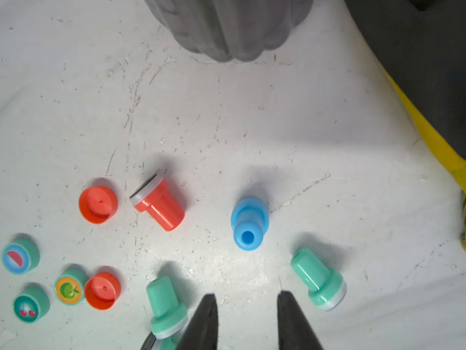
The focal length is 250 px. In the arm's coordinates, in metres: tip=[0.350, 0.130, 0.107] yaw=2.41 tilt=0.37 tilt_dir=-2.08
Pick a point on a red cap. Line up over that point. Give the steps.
Red cap: pixel (97, 200)
Spot straight below the gripper: (254, 249)
Offset right in the picture ≈ -0.122 m
Offset up in the picture ≈ 0.017 m
Picture right, in the arm's axes = (cos(yaw), sin(yaw)) = (cos(2.41), sin(2.41)) = (-0.744, 0.668)
Picture up, in the arm's axes = (-sin(yaw), cos(yaw)) = (-0.668, -0.744)
Move = offset right × picture right + offset up × picture up = -0.122 × (-0.744, 0.668) + 0.017 × (-0.668, -0.744) = (0.079, -0.094) m
Target = tip + move = (0.350, 0.130) + (0.079, -0.094) = (0.429, 0.036) m
Distance to move = √(0.079² + (-0.094)²) = 0.123 m
Lined up to begin with (within 0.02 m)? 0.123 ≥ 0.02, so no
